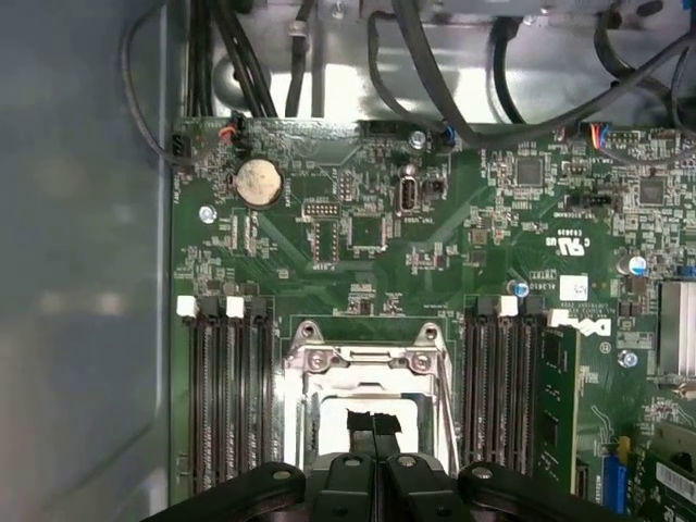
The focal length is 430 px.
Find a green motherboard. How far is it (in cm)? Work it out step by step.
Position in the image: (533, 255)
Edge pixels: (173, 309), (679, 320)
Apparent size = sqrt((679 - 173)**2 + (320 - 309)**2) = 506 px
Actual size ~ 22.4 cm
Depth = focal length * actual size / apparent size = 430 * 22.4 / 506 = 19.0 cm
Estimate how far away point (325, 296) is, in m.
0.199
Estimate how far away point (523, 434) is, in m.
0.199
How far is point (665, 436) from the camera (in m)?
0.175
